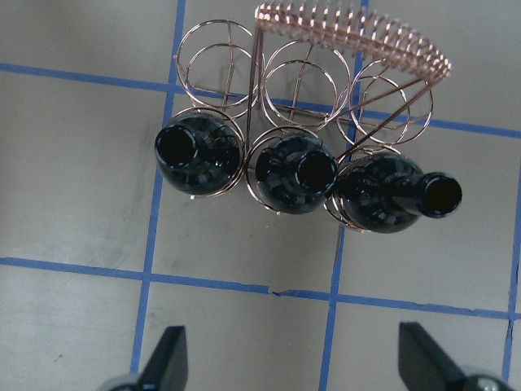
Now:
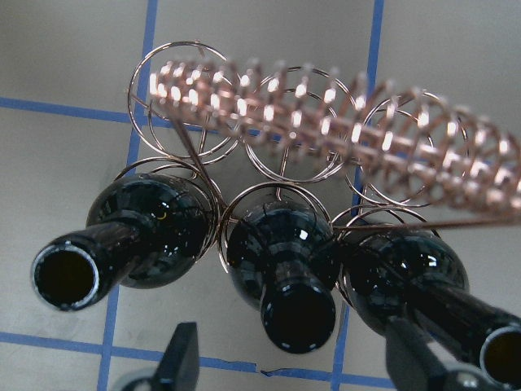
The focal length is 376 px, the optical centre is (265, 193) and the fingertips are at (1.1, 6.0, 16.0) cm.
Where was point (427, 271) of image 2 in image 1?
[397, 171]
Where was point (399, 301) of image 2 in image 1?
[378, 198]
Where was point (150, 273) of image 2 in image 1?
[202, 181]
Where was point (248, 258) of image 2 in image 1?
[273, 170]
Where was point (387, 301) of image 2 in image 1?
[371, 201]
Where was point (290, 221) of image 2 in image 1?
[301, 143]
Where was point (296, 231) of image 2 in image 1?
[307, 149]
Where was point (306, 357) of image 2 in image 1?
[309, 278]
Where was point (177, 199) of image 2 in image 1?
[221, 129]
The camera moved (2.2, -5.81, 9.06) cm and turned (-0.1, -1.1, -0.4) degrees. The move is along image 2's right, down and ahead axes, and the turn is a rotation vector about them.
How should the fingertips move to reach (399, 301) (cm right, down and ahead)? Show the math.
In image 1: (378, 198)
Lens distortion: small
Corrected for the turn = (378, 198) rotated by (0.1, 1.1, 0.4) degrees = (386, 198)
Shift in y = 198 - 301 = -103 px
Pixels from centre = 198 - 193 = 5 px
Depth = (focal length * move down - pixels from centre * move ahead) / shift = (376 * (-5.81) - 5 * 9.06) / (-103) = (-2184.56 - 45.3) / (-103) = -2229.86 / (-103) = 21.6 cm
Right of the camera = (x - centre x) * depth / focal length = (399 - 265) * 21.6 / 376 = 7.7 cm
Down from the camera = (y - centre y) * depth / focal length = (301 - 193) * 21.6 / 376 = 6.2 cm
From the fingertips = (right, down, depth) - fingertips = (7.7, 6.2, 21.6) - (1.1, 6.0, 16.0) = (6.6, 0.2, 5.6) cm
Is that point where the fingertips would close? no
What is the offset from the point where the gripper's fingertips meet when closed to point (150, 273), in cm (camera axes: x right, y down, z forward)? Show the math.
In image 1: (202, 181)
Lens distortion: small
Corrected for the turn = (202, 181) rotated by (0.1, 1.1, 0.4) degrees = (209, 180)
Shift in y = 180 - 273 = -93 px
Pixels from centre = 180 - 193 = -13 px
Depth = (focal length * move down - pixels from centre * move ahead) / shift = (376 * (-5.81) - (-13) * 9.06) / (-93) = (-2184.56 - (-117.78)) / (-93) = -2066.78 / (-93) = 22.2 cm
Right of the camera = (x - centre x) * depth / focal length = (150 - 265) * 22.2 / 376 = -6.8 cm
Down from the camera = (y - centre y) * depth / focal length = (273 - 193) * 22.2 / 376 = 4.7 cm
From the fingertips = (right, down, depth) - fingertips = (-6.8, 4.7, 22.2) - (1.1, 6.0, 16.0) = (-7.9, -1.3, 6.2) cm
Is that point where the fingertips would close? no
